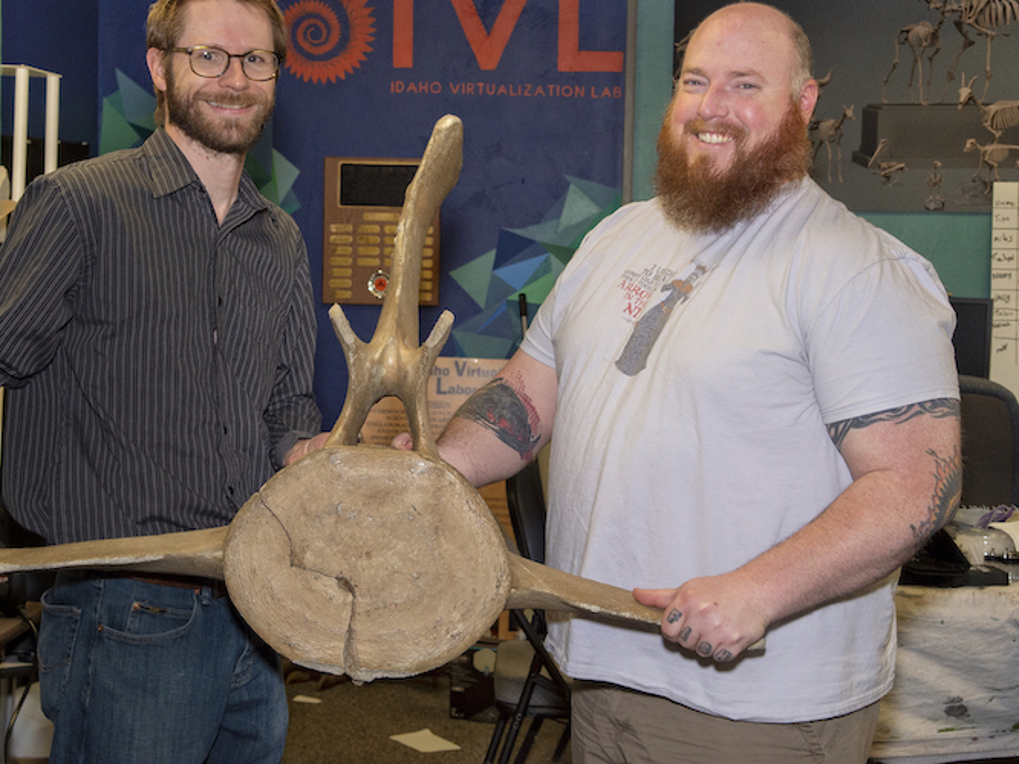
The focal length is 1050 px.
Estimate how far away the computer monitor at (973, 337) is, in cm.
348.8
